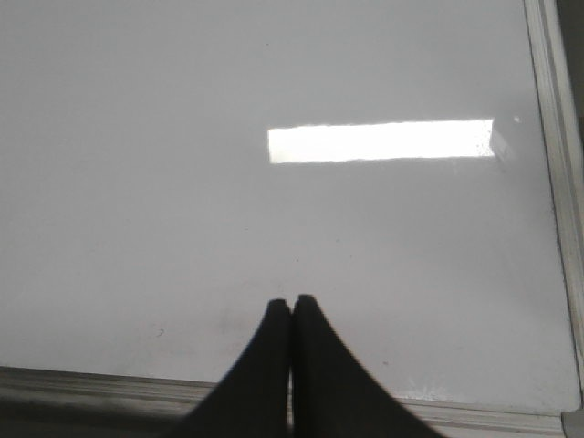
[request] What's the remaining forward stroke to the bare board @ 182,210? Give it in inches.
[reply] 6.8
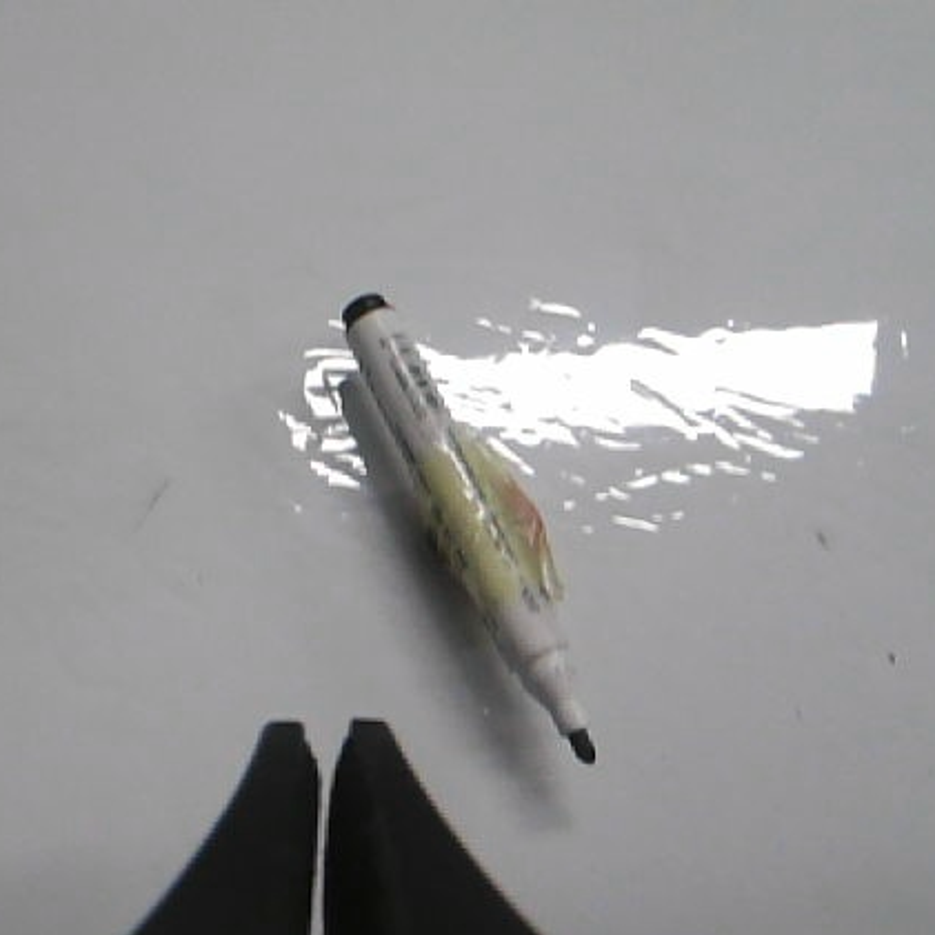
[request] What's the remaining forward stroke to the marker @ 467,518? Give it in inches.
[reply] 6.0
